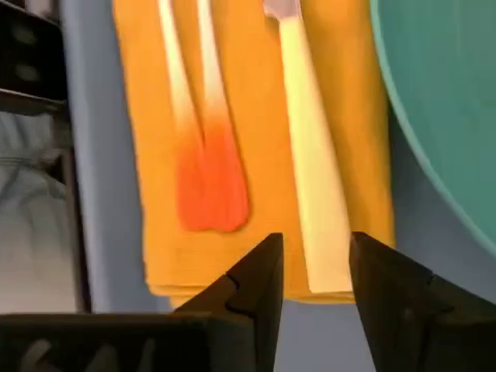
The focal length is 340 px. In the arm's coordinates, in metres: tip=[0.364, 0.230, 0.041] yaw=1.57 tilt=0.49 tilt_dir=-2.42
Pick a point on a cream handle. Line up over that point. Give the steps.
Cream handle: at (320, 197)
Spot straight below the gripper: (328, 235)
Error right in the image ≈ -0.003 m
Error up in the image ≈ 0.015 m
Image right, in the arm's axes = (cos(yaw), sin(yaw)) = (cos(1.57), sin(1.57)) = (0.001, 1.000)
Image up, in the arm's axes = (-sin(yaw), cos(yaw)) = (-1.000, 0.001)
Move = error right × image right + error up × image up = -0.003 × (0.001, 1.000) + 0.015 × (-1.000, 0.001) = (-0.015, -0.003) m
Goal = tip + move = (0.364, 0.230) + (-0.015, -0.003) = (0.349, 0.227) m
Distance to move = √((-0.015)² + (-0.003)²) = 0.015 m
Already lined up (within 0.02 m)? 0.015 < 0.02, so yes
